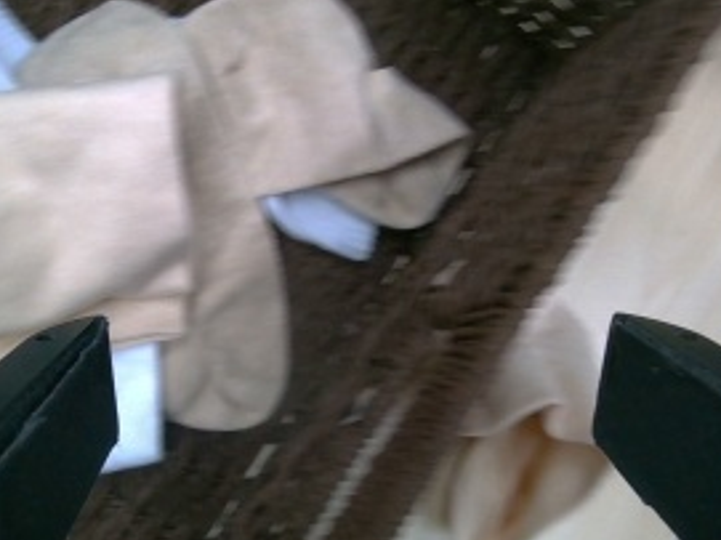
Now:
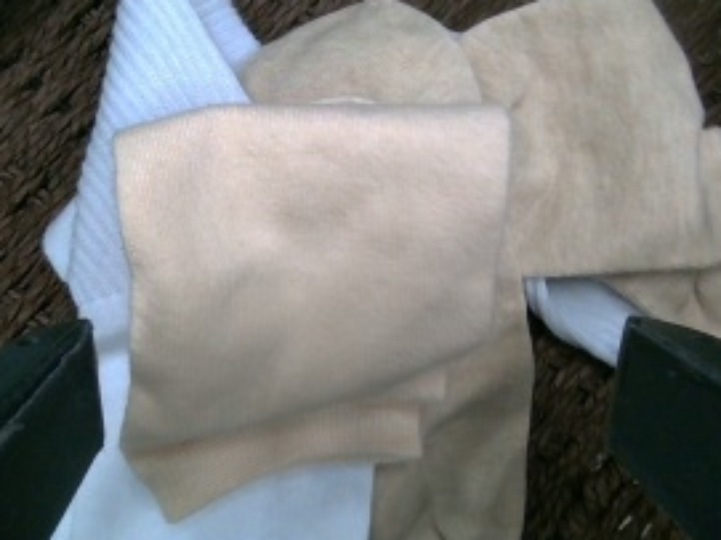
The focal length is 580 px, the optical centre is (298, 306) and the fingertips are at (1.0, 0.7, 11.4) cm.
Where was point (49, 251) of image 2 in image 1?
out of view
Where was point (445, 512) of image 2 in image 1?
[224, 376]
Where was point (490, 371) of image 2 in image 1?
[245, 269]
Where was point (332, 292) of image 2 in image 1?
[75, 216]
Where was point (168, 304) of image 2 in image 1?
out of view
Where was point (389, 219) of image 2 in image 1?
[101, 159]
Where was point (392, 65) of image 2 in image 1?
[123, 50]
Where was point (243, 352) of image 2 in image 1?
[20, 265]
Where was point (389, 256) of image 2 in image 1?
[107, 184]
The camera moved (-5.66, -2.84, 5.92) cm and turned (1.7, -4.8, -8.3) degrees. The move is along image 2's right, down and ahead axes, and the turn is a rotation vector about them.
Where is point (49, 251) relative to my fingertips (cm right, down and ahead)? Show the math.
Match in image 1: out of view, so can't triangulate
Depth by eye ~ 16.4 cm
Right of the camera = (x - centre x) * depth / focal length = (49 - 298) * 16.4 / 580 = -7.0 cm
Down from the camera = (y - centre y) * depth / focal length = (251 - 306) * 16.4 / 580 = -1.6 cm
From the fingertips = (right, down, depth) - fingertips = (-7.0, -1.6, 16.4) - (1.0, 0.7, 11.4) = (-8.0, -2.3, 5.0) cm
Between the fingers? no
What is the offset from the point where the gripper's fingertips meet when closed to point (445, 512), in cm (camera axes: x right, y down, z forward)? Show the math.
Match in image 1: (224, 376)
Lens distortion: small
Without the rotation = (224, 376) rotated by (-1.7, 4.8, 8.3) degrees = (262, 385)
Disparity in x = 262 - 445 = -183 px
Pixels from centre = 262 - 298 = -36 px
Depth = (focal length * move right - pixels from centre * move ahead) / disparity = (580 * (-5.66) - (-36) * 5.92) / (-183) = (-3282.8 - (-213.12)) / (-183) = -3069.68 / (-183) = 16.8 cm
Right of the camera = (x - centre x) * depth / focal length = (445 - 298) * 16.8 / 580 = 4.3 cm
Down from the camera = (y - centre y) * depth / focal length = (512 - 306) * 16.8 / 580 = 6.0 cm
From the fingertips = (right, down, depth) - fingertips = (4.3, 6.0, 16.8) - (1.0, 0.7, 11.4) = (3.3, 5.3, 5.4) cm
Between the fingers? no
